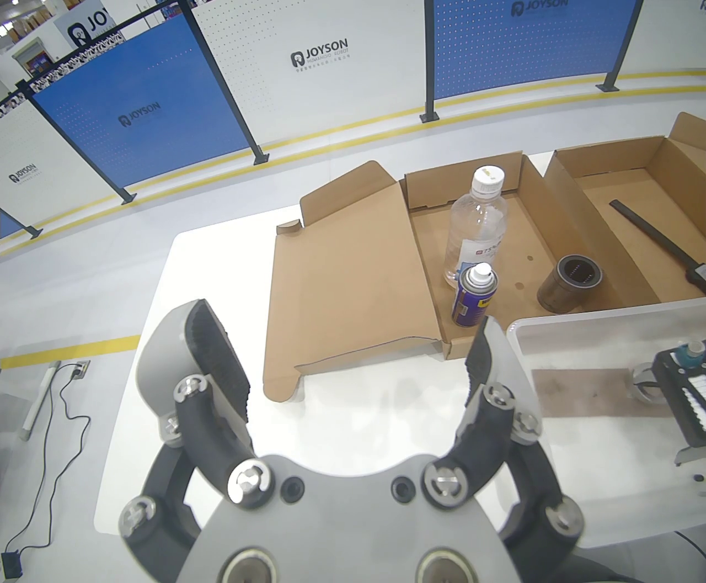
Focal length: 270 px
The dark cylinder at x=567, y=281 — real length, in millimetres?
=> About 82 millimetres
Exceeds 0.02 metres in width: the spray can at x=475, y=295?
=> Yes
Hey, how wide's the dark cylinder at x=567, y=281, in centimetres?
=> About 5.4 centimetres
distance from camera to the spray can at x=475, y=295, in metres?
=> About 0.307 metres
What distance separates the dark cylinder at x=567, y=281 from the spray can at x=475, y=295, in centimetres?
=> About 11.8 centimetres
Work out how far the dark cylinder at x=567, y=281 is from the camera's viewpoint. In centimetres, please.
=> About 31.0 centimetres
